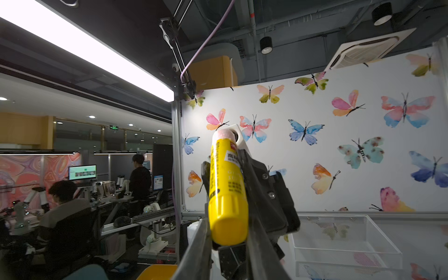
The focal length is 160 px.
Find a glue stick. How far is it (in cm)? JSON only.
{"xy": [227, 202], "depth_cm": 8.8}
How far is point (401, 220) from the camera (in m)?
0.542
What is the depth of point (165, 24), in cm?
51.0
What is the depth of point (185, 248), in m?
0.458
